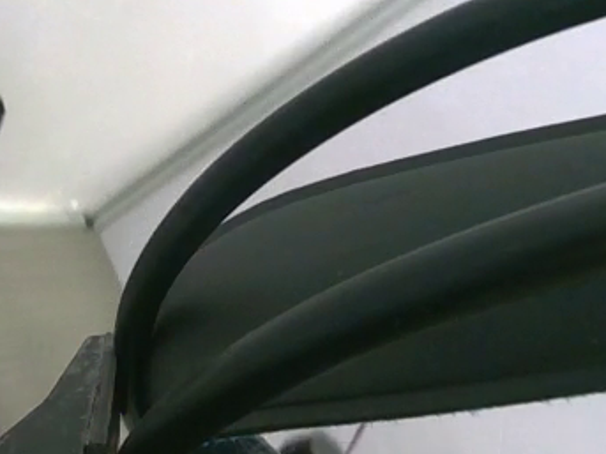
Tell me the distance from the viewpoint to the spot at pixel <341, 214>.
Estimated at 10.0 cm.
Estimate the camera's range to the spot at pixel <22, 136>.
Looks like 84.3 cm.
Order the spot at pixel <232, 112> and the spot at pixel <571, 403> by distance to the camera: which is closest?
The spot at pixel <571, 403>, I think.
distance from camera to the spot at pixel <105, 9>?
Somewhere near 72.1 cm.
